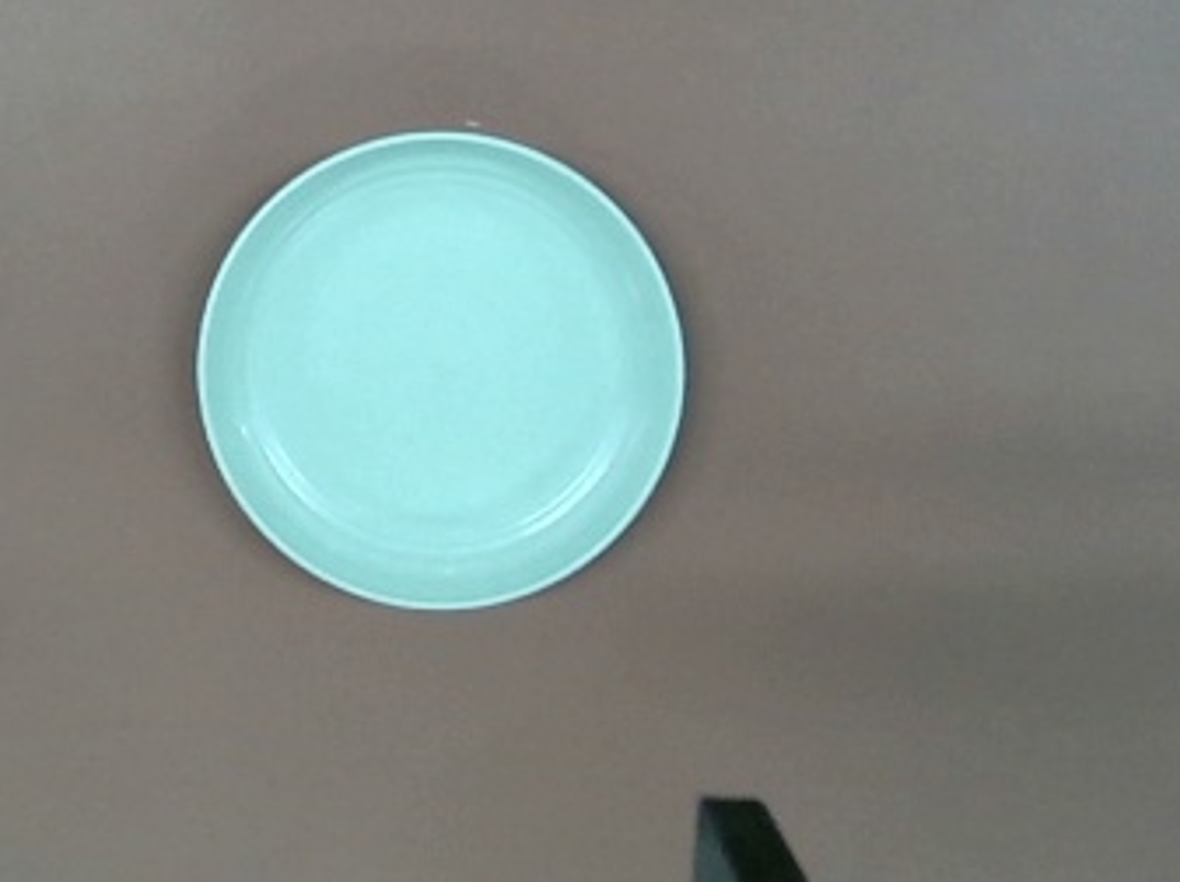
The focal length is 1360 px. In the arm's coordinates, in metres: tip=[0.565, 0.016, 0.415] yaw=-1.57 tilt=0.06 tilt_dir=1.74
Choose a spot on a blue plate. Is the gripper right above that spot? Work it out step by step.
Blue plate: at (439, 372)
Where the gripper would land: (418, 352)
Gap right in the picture ≈ 0.009 m
Gap up in the picture ≈ -0.009 m
Picture right, in the arm's axes = (cos(yaw), sin(yaw)) = (cos(-1.57), sin(-1.57)) = (0.001, -1.000)
Picture up, in the arm's axes = (-sin(yaw), cos(yaw)) = (1.000, 0.001)
Move = gap right · picture right + gap up · picture up = 0.009 · (0.001, -1.000) + (-0.009) · (1.000, 0.001) = (-0.009, -0.009) m
Goal = tip + move = (0.565, 0.016) + (-0.009, -0.009) = (0.556, 0.007) m
Length of the move = √((-0.009)² + (-0.009)²) = 0.013 m
Lined up (within 0.02 m)? 0.013 < 0.02, so yes
